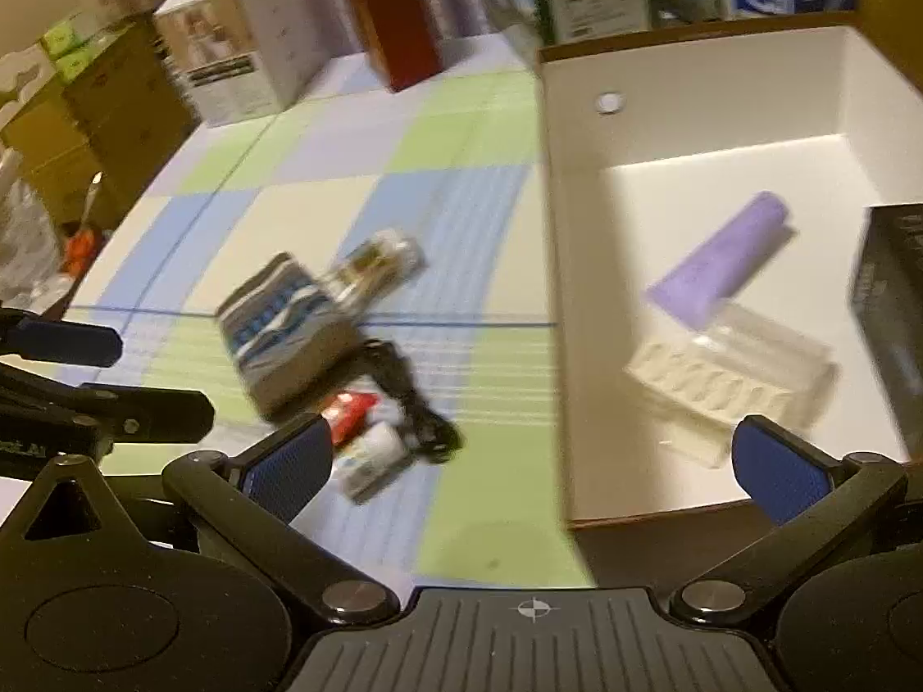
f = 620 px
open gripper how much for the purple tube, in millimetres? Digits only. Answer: 38
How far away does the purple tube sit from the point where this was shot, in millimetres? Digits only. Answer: 378
